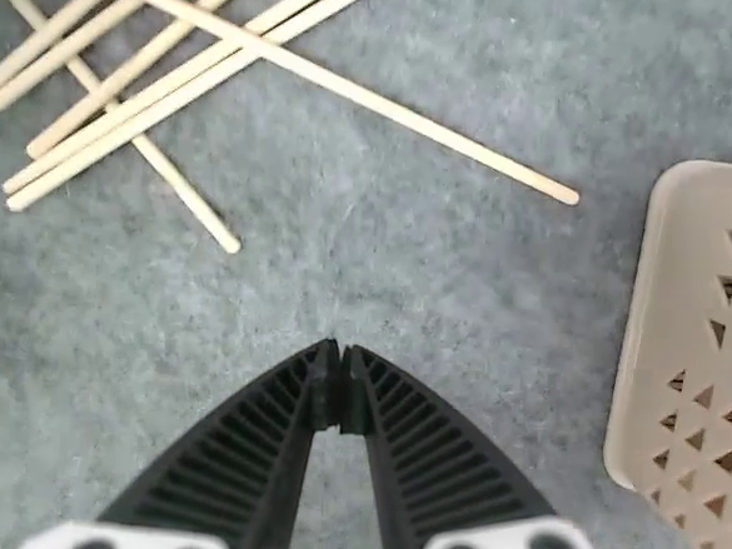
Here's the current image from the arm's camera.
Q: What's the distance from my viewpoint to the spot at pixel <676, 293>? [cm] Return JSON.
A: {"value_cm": 21.3}
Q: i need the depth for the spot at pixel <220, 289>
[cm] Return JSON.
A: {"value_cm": 22.6}
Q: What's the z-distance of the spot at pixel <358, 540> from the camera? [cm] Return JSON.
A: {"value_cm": 24.7}
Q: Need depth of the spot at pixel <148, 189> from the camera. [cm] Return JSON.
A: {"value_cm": 21.7}
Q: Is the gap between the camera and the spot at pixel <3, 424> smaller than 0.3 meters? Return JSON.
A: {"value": true}
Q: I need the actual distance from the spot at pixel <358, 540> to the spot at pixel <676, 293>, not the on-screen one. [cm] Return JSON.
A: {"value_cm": 16.7}
